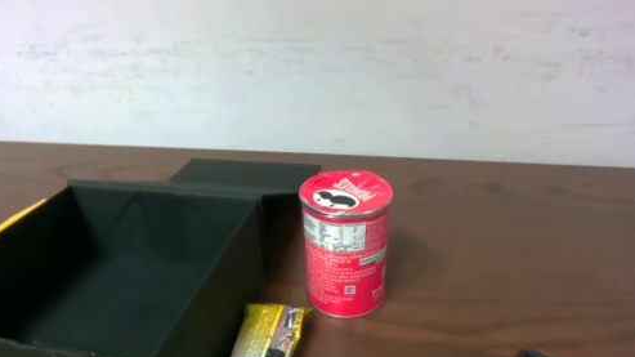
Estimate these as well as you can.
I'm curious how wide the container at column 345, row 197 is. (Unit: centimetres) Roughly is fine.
approx. 6 centimetres
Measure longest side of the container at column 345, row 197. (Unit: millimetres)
approx. 117 millimetres
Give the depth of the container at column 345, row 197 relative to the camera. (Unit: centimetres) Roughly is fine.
approx. 31 centimetres
